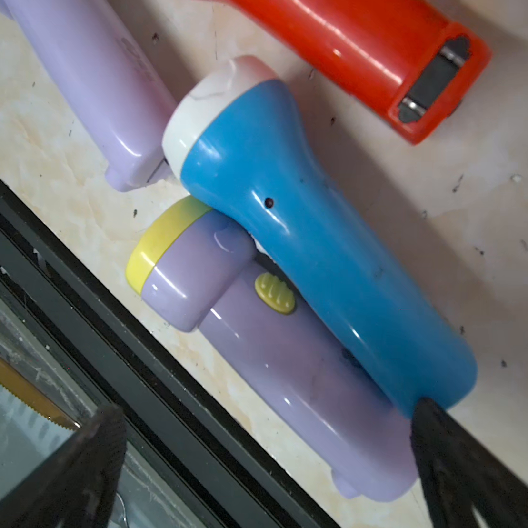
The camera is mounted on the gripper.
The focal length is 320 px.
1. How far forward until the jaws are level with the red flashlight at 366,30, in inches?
1.4 in.
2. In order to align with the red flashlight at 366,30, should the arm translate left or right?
For the red flashlight at 366,30, it's right.
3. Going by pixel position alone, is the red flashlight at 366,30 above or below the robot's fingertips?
In the picture, the red flashlight at 366,30 is above the robot's fingertips.
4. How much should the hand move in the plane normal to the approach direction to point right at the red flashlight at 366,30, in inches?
The gripper should go 1.0 in right and 3.8 in up.
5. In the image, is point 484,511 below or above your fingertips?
In the image, point 484,511 is below the fingertips.
